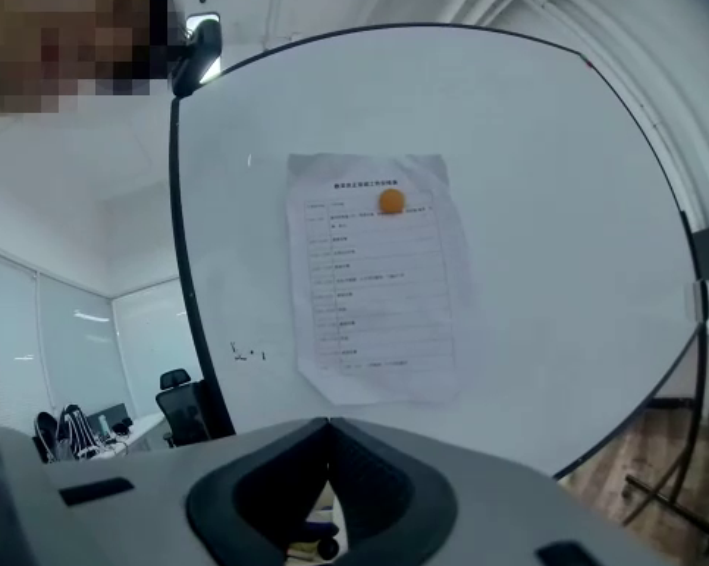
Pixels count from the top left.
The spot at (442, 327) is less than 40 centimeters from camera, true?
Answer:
Yep
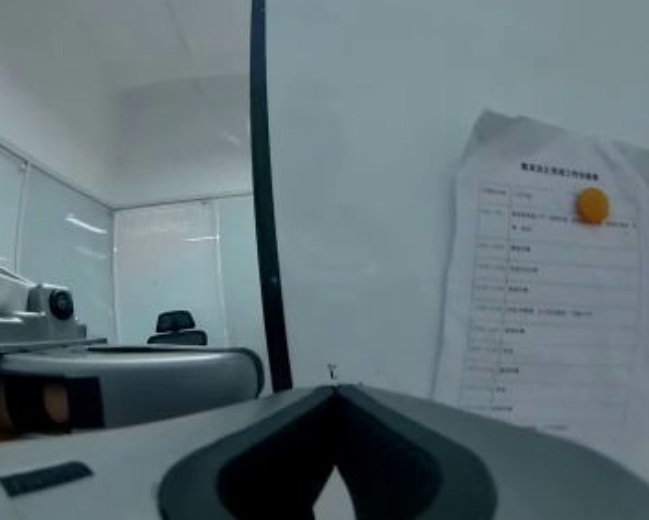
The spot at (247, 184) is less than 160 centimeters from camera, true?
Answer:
Nope
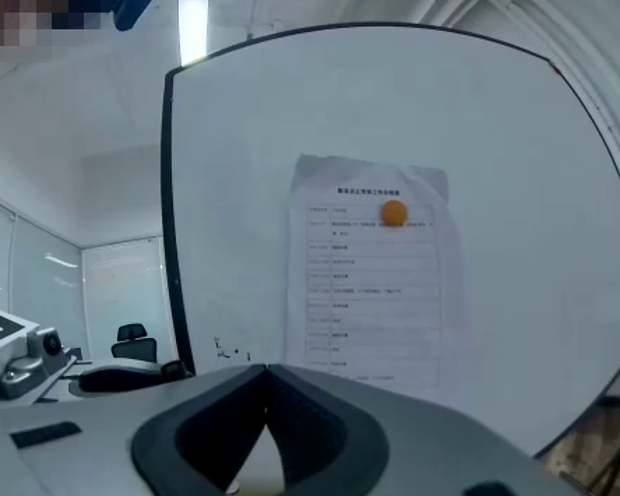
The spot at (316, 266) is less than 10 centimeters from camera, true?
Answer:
Nope
